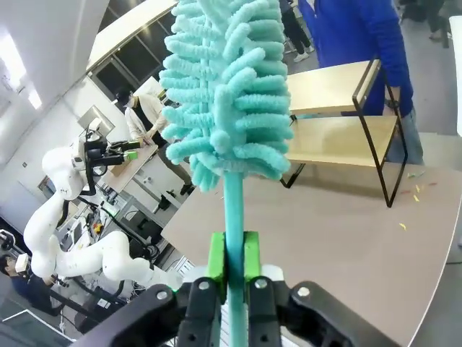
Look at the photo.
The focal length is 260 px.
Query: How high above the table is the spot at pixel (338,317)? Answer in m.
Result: 0.53 m
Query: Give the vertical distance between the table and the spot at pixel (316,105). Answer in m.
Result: 0.34 m
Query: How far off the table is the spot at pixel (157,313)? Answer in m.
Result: 0.56 m
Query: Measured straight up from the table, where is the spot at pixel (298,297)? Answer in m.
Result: 0.53 m
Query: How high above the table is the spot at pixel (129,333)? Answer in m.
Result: 0.57 m
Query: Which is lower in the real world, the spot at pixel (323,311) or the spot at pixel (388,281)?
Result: The spot at pixel (388,281)
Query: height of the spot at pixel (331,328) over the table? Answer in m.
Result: 0.53 m
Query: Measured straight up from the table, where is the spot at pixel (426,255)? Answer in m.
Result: 0.00 m
